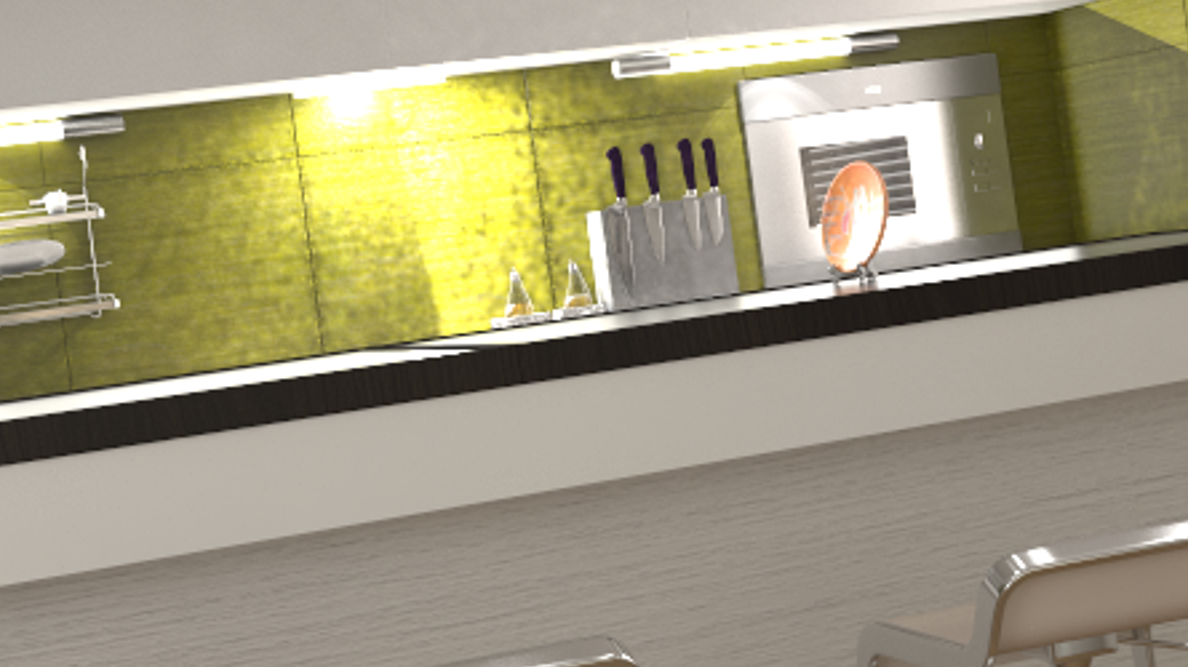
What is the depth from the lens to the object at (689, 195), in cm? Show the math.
Edges: (683, 137), (695, 251)
True size across the line of sight ≈ 24.3 cm
Size in the image = √((695 − 683)² + (251 − 137)²) = 115 px
Focal length ≈ 2370 px
Distance = focal length × true size / size in the image = 2370 × 24.3 / 115 = 500.8 cm
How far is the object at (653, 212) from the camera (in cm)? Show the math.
Edges: (648, 143), (659, 264)
True size across the line of sight ≈ 25.5 cm
Size in the image = √((659 − 648)² + (264 − 143)²) = 121 px
Distance = focal length × true size / size in the image = 2370 × 25.5 / 121 = 499.5 cm
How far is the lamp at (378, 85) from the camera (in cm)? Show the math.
Edges: (293, 94), (446, 76)
True size across the line of sight ≈ 32.2 cm
Size in the image = √((446 − 293)² + (94 − 76)²) = 154 px
Distance = focal length × true size / size in the image = 2370 × 32.2 / 154 = 495.5 cm
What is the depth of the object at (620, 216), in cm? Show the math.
Edges: (617, 146), (626, 306)
True size across the line of sight ≈ 33.6 cm
Size in the image = √((626 − 617)² + (306 − 146)²) = 160 px
Distance = focal length × true size / size in the image = 2370 × 33.6 / 160 = 497.7 cm
